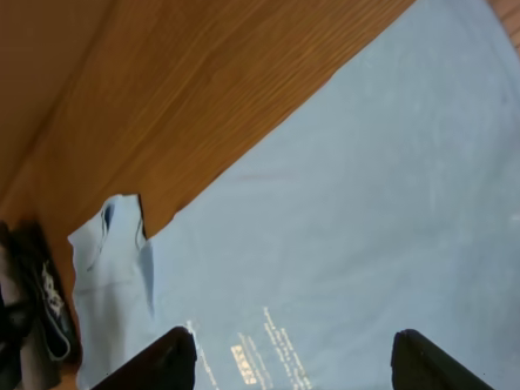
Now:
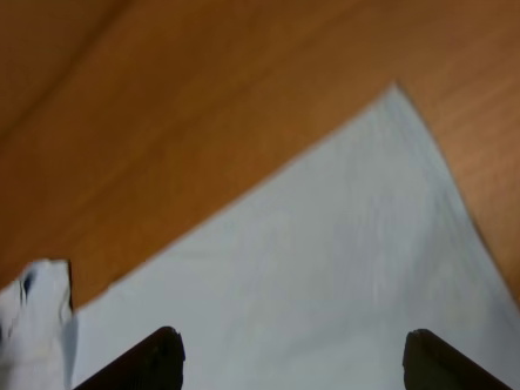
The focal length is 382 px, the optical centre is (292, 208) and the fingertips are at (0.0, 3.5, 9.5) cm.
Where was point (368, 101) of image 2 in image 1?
out of view
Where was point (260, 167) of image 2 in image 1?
[306, 79]
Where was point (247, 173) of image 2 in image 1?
[294, 87]
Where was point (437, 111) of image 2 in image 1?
out of view
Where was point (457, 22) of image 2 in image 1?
out of view
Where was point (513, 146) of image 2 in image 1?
out of view
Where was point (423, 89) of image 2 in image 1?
out of view
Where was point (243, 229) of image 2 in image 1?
[294, 147]
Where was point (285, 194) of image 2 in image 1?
[335, 105]
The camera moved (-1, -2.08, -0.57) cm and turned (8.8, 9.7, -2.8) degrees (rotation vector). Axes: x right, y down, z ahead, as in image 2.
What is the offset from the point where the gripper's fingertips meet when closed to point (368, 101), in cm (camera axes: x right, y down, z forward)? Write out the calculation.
In image 1: out of view, so can't triangulate
Estimated depth ≈ 27.7 cm
Right of the camera = (x - centre x) * depth / focal length = (368 - 292) * 27.7 / 382 = 5.5 cm
Down from the camera = (y - centre y) * depth / focal length = (101 - 208) * 27.7 / 382 = -7.8 cm
From the fingertips = (right, down, depth) - fingertips = (5.5, -7.8, 27.7) - (0.0, 3.5, 9.5) = (5.5, -11.3, 18.2) cm
Is that point where the fingertips would close? no
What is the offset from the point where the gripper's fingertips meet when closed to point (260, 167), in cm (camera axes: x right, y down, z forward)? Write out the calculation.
In image 1: (306, 79)
Lens distortion: small
With the camera's turn undone = (306, 79) rotated by (-8.8, -9.7, 2.8) degrees = (246, 140)
Disparity in y = 140 - 167 = -27 px
Pixels from centre = 140 - 208 = -68 px
Depth = (focal length * move down - pixels from centre * move ahead) / disparity = (382 * (-2.08) - (-68) * (-0.57)) / (-27) = (-794.56 - 38.76) / (-27) = -833.32 / (-27) = 30.9 cm
Right of the camera = (x - centre x) * depth / focal length = (260 - 292) * 30.9 / 382 = -2.6 cm
Down from the camera = (y - centre y) * depth / focal length = (167 - 208) * 30.9 / 382 = -3.3 cm
From the fingertips = (right, down, depth) - fingertips = (-2.6, -3.3, 30.9) - (0.0, 3.5, 9.5) = (-2.6, -6.8, 21.4) cm
Is that point where the fingertips would close? no
